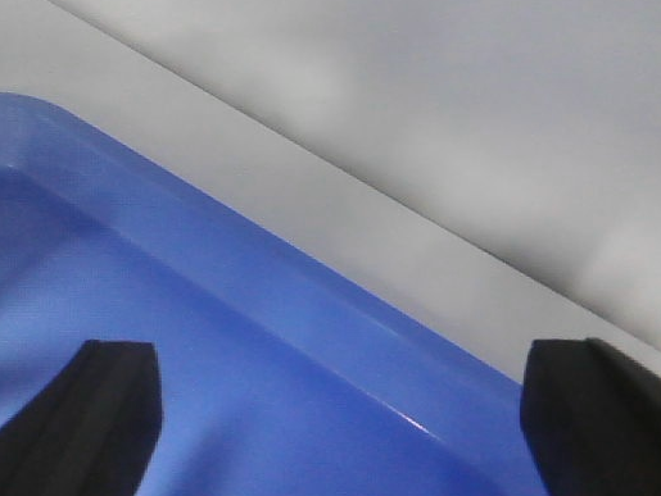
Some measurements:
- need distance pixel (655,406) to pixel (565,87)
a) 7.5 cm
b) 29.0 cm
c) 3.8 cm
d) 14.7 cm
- b
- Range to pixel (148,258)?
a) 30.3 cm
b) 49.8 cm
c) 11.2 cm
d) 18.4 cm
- a
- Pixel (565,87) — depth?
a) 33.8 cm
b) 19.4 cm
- a
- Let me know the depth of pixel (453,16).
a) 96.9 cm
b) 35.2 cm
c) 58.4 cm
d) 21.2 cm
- b
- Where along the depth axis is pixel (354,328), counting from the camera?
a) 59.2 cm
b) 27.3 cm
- b
